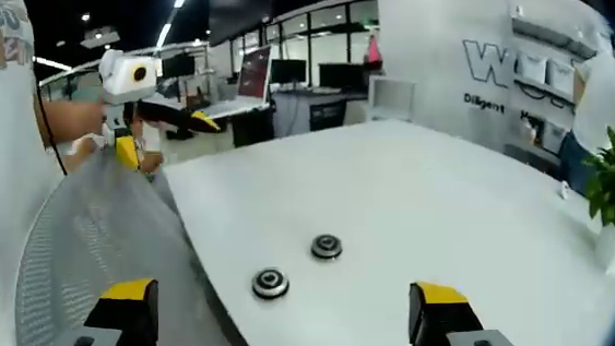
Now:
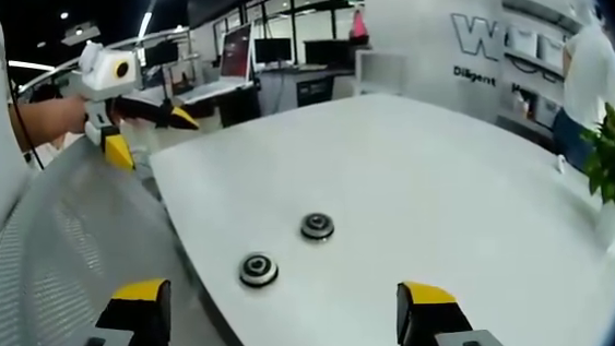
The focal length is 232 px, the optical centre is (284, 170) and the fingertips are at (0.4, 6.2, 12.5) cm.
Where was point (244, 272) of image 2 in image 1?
[257, 284]
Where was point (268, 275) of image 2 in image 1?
[279, 288]
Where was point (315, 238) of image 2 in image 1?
[324, 257]
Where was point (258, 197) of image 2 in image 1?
[270, 215]
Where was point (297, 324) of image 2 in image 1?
[306, 335]
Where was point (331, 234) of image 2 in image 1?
[339, 254]
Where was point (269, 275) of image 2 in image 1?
[280, 289]
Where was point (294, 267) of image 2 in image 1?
[304, 283]
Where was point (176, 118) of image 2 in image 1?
[196, 121]
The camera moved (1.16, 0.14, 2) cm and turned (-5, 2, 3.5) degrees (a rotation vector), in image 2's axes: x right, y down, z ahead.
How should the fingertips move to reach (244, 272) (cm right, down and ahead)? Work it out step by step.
Match in image 1: (257, 284)
Lens distortion: too large to triangulate
Depth ~ 23.1 cm
Right of the camera ~ -4.3 cm
Down from the camera ~ 11.0 cm
From the fingertips = (right, down, depth) - fingertips = (-4.3, 11.0, 23.1) - (0.4, 6.2, 12.5) = (-4.7, 4.8, 10.6) cm
Is that point where the fingertips would close? no
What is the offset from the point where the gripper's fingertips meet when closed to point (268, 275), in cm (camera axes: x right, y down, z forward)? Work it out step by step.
Match in image 1: (279, 288)
Lens distortion: too large to triangulate
Depth ~ 22.7 cm
Right of the camera ~ -1.7 cm
Down from the camera ~ 11.1 cm
From the fingertips = (right, down, depth) - fingertips = (-1.7, 11.1, 22.7) - (0.4, 6.2, 12.5) = (-2.1, 4.9, 10.2) cm
Is that point where the fingertips would close? no
